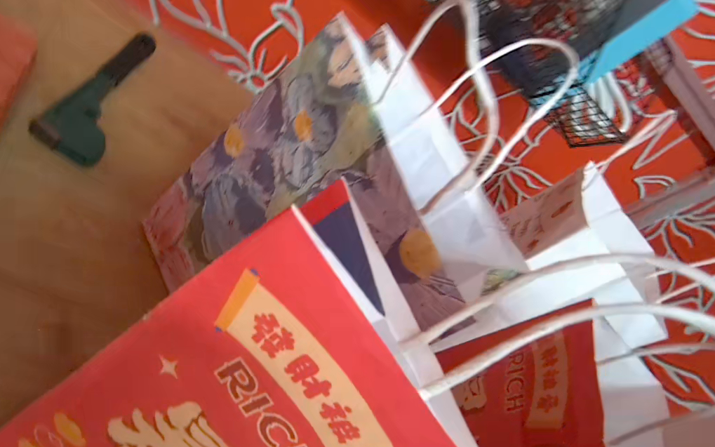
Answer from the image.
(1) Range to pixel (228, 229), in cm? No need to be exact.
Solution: Roughly 38 centimetres
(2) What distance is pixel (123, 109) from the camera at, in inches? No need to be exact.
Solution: Roughly 20 inches
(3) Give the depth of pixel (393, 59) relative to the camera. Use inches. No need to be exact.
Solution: Roughly 15 inches
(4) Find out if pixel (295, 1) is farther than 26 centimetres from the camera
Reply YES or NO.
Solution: YES
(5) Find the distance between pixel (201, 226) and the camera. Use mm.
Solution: Roughly 397 millimetres
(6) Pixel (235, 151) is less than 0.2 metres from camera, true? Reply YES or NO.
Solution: NO
